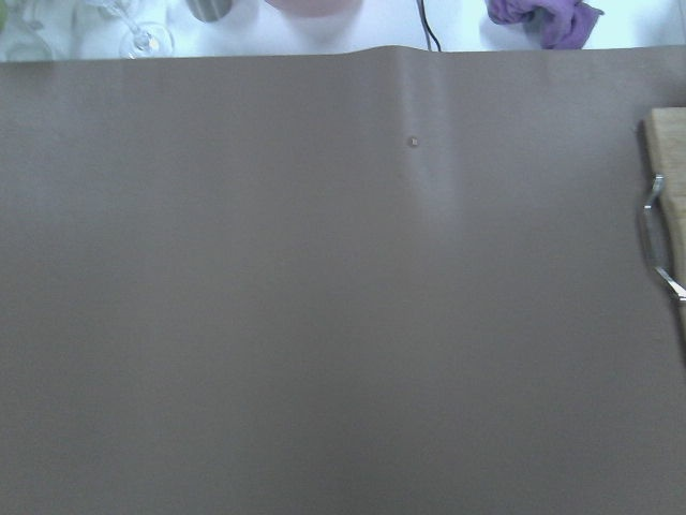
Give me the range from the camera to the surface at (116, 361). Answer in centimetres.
Approx. 46.6 centimetres.
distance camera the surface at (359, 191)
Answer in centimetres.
Approx. 47.9 centimetres.
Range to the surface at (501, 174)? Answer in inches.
Approx. 18.5 inches.
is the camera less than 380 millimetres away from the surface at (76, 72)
No.
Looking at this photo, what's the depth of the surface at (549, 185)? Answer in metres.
Approx. 0.462 metres.
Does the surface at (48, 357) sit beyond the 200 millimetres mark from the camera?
Yes.
